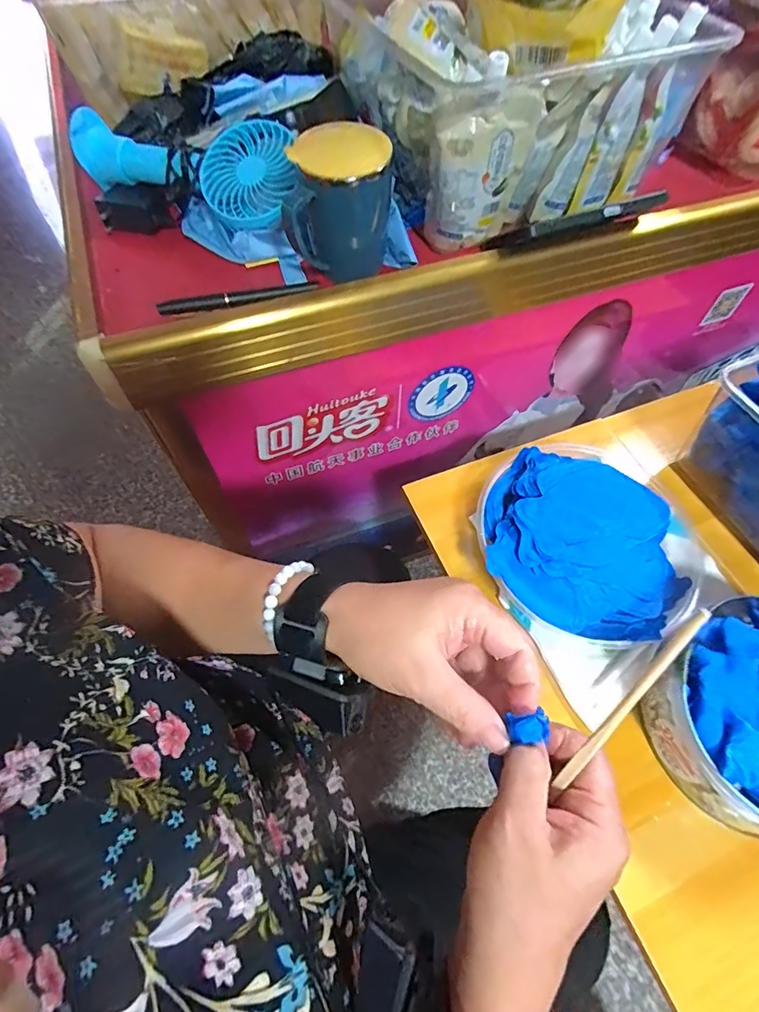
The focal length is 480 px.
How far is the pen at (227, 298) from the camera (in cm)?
43.0
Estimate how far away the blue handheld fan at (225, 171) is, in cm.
46.0
